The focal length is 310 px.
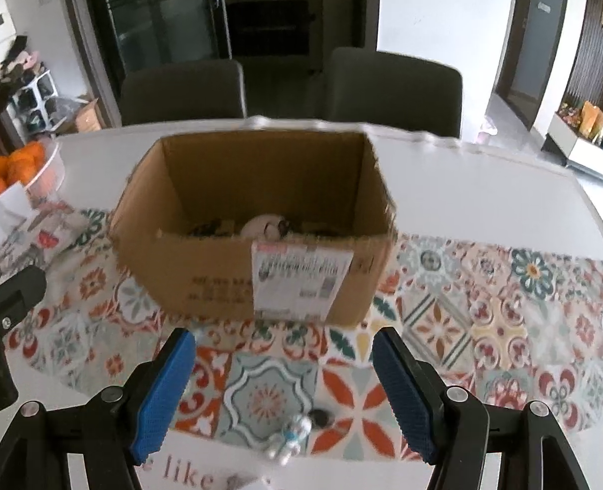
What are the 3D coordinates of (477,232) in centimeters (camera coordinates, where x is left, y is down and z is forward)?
(-27.1, -2.0, 42.1)

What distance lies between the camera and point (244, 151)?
326 millimetres

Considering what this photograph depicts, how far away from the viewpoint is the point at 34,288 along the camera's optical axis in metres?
0.102

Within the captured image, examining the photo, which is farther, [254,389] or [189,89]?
[189,89]

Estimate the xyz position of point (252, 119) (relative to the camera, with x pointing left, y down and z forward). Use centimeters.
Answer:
(10.2, -26.9, 61.7)

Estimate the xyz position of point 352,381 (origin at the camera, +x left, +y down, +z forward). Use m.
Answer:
(-0.054, 0.140, 0.293)

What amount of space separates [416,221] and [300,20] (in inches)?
118.65

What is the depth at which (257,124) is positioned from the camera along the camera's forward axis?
1.975ft

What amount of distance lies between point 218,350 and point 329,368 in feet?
0.399

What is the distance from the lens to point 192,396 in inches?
11.05

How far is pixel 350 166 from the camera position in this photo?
0.336m

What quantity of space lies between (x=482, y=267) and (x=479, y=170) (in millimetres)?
246

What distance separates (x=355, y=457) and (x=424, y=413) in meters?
0.235

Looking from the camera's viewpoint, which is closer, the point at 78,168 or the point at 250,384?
the point at 250,384

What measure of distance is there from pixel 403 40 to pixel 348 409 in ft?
4.576

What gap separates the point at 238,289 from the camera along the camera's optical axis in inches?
10.78

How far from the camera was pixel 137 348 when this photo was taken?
0.311 meters

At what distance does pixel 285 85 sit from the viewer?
2.400 meters

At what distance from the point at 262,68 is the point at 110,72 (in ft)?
5.506

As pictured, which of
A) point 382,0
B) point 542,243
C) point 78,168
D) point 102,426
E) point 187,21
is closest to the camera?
point 102,426

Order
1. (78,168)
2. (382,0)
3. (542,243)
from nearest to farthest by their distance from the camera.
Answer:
1. (542,243)
2. (78,168)
3. (382,0)

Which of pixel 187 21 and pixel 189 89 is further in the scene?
pixel 187 21

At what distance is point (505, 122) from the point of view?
89.86 inches
